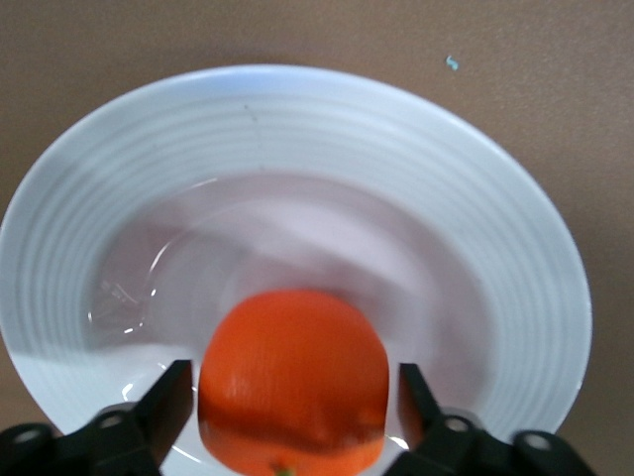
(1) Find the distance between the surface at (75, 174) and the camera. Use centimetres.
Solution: The surface at (75, 174) sits about 12.0 centimetres away.
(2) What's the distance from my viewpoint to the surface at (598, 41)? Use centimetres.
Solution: Maybe 11.6 centimetres.
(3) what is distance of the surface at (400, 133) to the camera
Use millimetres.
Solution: The depth is 109 millimetres.
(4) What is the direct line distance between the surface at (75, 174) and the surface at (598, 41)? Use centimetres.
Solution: They're about 16.6 centimetres apart.
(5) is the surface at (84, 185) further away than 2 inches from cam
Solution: Yes.
